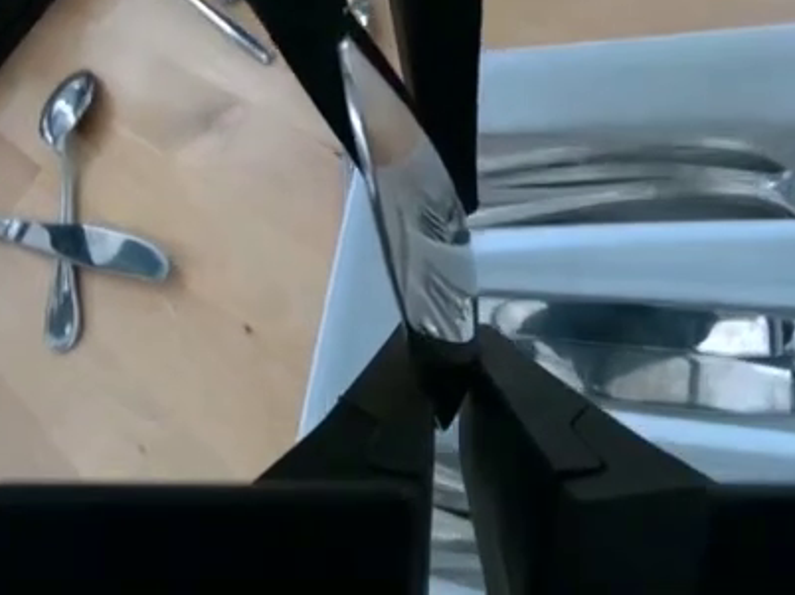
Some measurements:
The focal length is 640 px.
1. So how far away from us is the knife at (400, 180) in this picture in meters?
Somewhere near 0.087 metres.
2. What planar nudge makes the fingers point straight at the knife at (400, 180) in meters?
Adjust 0.009 metres to the left and 0.032 metres up.
